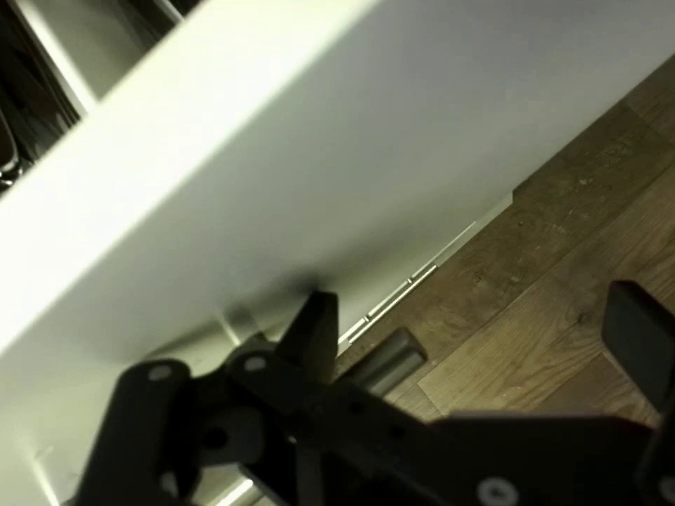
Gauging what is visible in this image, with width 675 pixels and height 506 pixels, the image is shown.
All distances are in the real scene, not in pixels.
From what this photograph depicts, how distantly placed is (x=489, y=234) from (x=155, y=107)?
894mm

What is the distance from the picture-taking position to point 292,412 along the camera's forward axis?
0.100 m

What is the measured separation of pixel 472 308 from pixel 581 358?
7.76 inches

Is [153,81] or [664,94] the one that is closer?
[153,81]

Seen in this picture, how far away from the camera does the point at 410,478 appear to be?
0.243ft

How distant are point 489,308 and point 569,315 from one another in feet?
0.439

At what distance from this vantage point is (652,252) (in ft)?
2.697

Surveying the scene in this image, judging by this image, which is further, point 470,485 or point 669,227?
point 669,227

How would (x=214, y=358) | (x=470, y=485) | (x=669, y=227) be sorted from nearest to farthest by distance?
(x=470, y=485) → (x=214, y=358) → (x=669, y=227)

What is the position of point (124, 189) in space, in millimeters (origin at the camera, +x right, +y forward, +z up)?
(-34, 86, 10)

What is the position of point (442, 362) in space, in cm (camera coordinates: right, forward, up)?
(18.9, 91.3, -19.6)

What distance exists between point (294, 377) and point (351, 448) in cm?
2.4

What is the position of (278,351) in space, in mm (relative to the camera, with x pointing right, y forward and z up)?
(-13, 118, -22)

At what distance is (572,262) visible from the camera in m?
0.865

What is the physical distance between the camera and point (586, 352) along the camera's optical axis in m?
0.832

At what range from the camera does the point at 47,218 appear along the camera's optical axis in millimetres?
88

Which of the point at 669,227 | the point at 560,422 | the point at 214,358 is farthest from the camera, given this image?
the point at 669,227

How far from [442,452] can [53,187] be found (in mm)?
75

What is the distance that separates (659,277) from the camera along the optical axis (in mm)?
812

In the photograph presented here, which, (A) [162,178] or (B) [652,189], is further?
(B) [652,189]

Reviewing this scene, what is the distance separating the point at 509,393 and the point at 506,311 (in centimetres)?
14.0

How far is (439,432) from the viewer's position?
0.083m

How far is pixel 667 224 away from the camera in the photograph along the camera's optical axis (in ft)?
2.696
